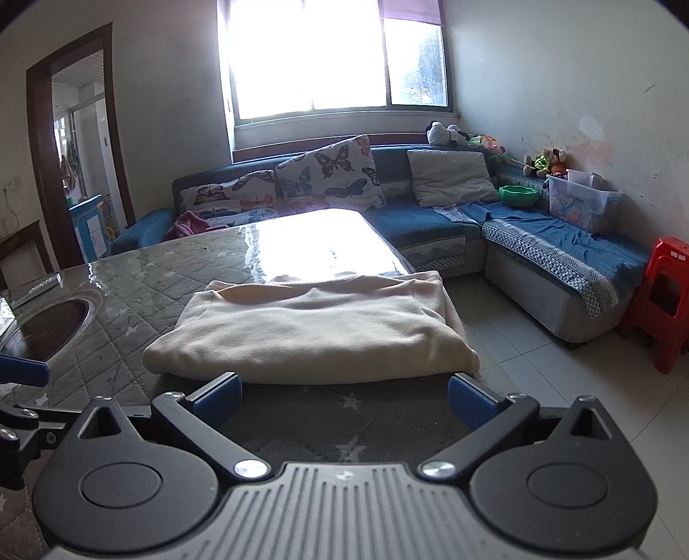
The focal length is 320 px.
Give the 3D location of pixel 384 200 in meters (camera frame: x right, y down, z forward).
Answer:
(0.246, -0.609, 1.918)

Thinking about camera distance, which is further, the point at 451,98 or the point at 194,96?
the point at 451,98

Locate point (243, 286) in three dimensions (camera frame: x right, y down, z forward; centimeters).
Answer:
(-11.0, -1.4, 33.5)

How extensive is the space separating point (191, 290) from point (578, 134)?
2.124 m

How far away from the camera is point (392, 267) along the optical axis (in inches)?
16.27

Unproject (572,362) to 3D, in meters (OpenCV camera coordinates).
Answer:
(0.930, 0.258, 1.041)

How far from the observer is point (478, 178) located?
1.929 meters

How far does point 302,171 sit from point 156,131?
104.3 cm

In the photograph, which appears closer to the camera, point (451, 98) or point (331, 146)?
point (331, 146)

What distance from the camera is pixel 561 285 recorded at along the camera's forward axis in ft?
3.498

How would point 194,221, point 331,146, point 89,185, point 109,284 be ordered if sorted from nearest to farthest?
1. point 109,284
2. point 194,221
3. point 331,146
4. point 89,185

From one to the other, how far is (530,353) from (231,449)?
133.6cm

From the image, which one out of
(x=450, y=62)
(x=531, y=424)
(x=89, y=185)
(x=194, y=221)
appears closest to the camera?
(x=531, y=424)

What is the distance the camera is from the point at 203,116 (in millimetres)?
1660

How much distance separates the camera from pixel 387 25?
2.098 metres

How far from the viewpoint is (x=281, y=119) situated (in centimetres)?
230.2

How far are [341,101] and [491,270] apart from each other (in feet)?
6.514

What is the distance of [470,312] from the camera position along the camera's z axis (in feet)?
4.686

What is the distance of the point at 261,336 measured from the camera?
26.0cm

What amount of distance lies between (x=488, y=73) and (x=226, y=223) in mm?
2317

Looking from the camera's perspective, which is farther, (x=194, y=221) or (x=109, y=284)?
(x=194, y=221)

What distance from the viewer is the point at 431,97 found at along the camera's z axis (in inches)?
99.73

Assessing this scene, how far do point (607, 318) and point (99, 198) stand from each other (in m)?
4.364
